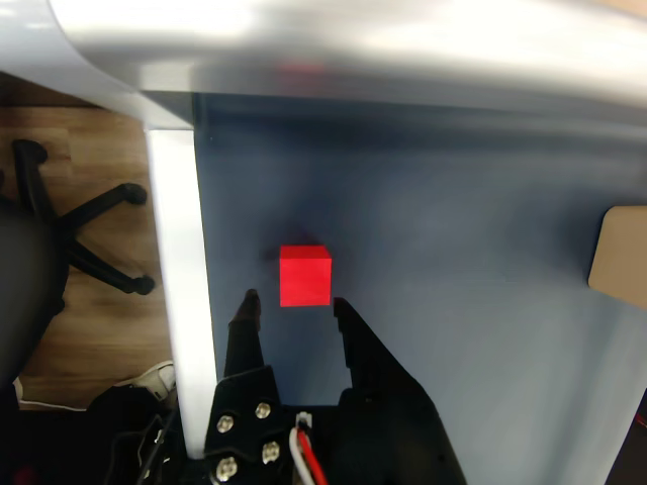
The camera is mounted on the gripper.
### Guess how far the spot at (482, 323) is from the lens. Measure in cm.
18.7 centimeters

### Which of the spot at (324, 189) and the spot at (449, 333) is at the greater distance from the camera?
the spot at (449, 333)

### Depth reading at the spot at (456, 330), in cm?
18.6 centimeters

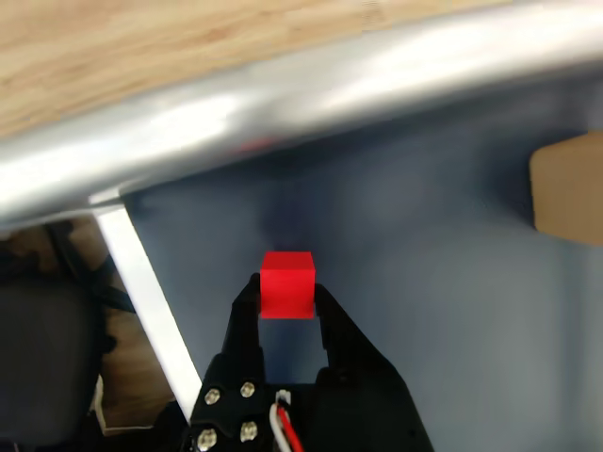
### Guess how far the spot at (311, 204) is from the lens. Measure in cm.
15.6 centimeters

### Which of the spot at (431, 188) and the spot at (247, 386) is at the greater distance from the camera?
the spot at (431, 188)

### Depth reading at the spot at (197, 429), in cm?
6.8 centimeters

